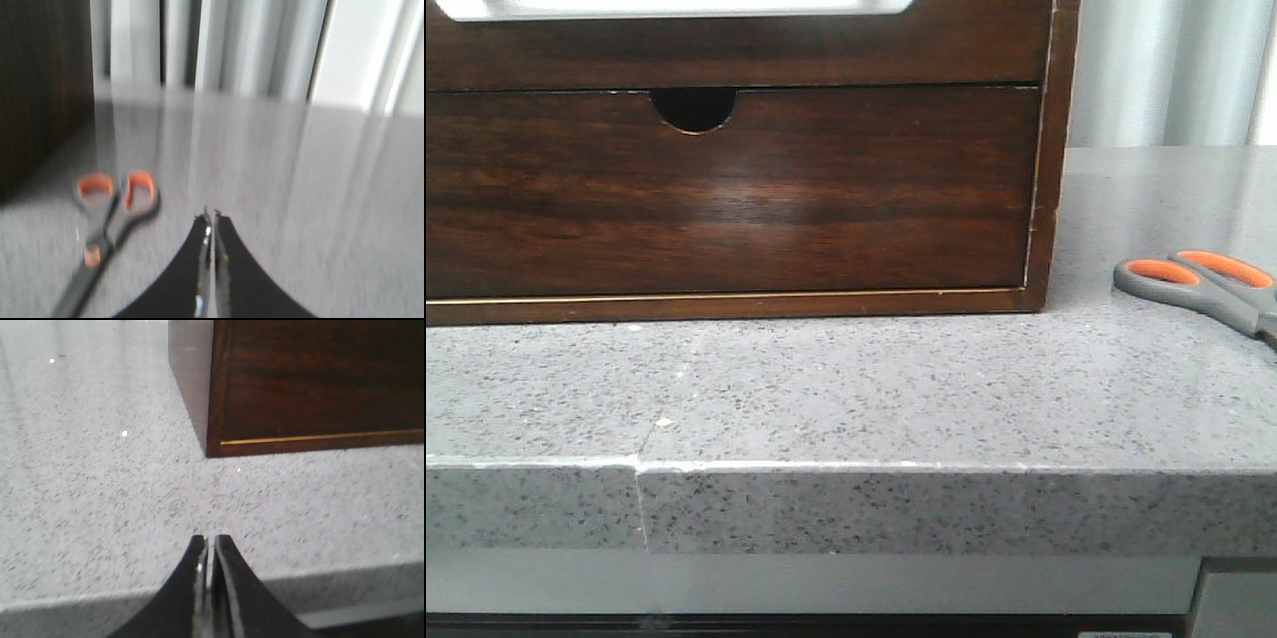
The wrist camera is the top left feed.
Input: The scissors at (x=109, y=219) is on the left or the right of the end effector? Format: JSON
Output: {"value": "left"}
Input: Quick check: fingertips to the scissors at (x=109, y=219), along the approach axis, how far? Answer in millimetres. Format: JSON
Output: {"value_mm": 103}
